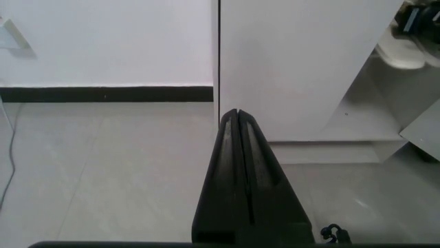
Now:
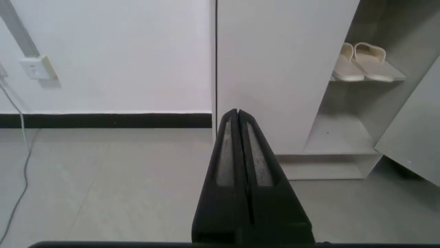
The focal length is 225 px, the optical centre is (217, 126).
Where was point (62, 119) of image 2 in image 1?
[46, 93]
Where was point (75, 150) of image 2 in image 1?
[63, 129]
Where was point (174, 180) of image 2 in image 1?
[173, 163]
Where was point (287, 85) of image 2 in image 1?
[309, 67]
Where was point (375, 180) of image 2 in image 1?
[393, 165]
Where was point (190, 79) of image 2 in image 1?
[187, 48]
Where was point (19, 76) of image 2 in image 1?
out of view
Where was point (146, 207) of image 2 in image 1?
[144, 194]
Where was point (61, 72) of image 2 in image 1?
[33, 40]
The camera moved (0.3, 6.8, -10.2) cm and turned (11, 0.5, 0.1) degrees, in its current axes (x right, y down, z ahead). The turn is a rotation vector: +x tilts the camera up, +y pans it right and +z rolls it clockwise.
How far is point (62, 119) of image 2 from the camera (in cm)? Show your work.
In image 1: (46, 93)
Lens distortion: small
Corrected for the turn = (46, 93) rotated by (-11, -0.5, -0.1) degrees = (45, 137)
Disparity in y = 137 - 119 = 18 px
Pixels from centre = 137 - 126 = 11 px
Depth = (focal length * move down - pixels from centre * move ahead) / disparity = (225 * 6.8 - 11 * (-10.2)) / 18 = (1530 - (-112.2)) / 18 = 1642.2 / 18 = 91.2 cm
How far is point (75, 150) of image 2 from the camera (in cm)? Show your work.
In image 1: (63, 129)
Lens distortion: small
Corrected for the turn = (63, 129) rotated by (-11, -0.5, -0.1) degrees = (57, 173)
Disparity in y = 173 - 150 = 23 px
Pixels from centre = 173 - 126 = 47 px
Depth = (focal length * move down - pixels from centre * move ahead) / disparity = (225 * 6.8 - 47 * (-10.2)) / 23 = (1530 - (-479.4)) / 23 = 2009.4 / 23 = 87.4 cm
